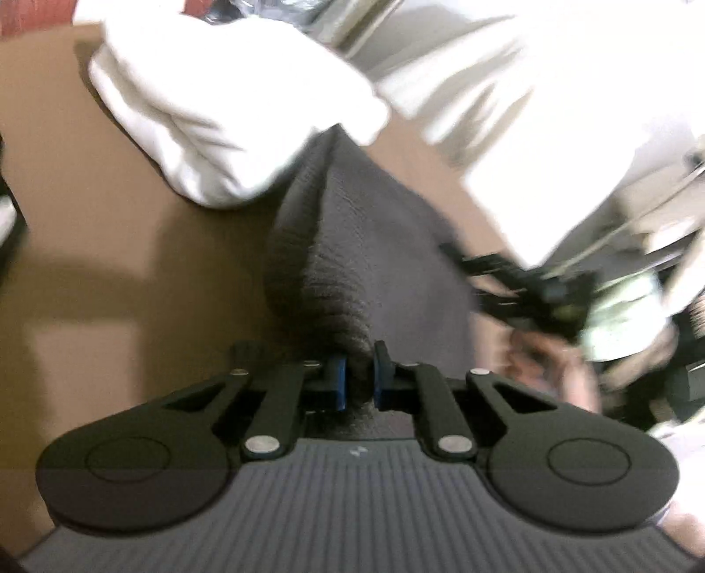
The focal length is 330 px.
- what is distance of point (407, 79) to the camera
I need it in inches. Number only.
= 36.8
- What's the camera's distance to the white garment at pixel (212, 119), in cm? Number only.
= 22.4
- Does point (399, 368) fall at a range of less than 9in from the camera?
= Yes
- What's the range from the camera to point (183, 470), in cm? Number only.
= 4.9
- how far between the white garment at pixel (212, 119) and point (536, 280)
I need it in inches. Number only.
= 13.3
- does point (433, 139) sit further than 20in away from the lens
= Yes
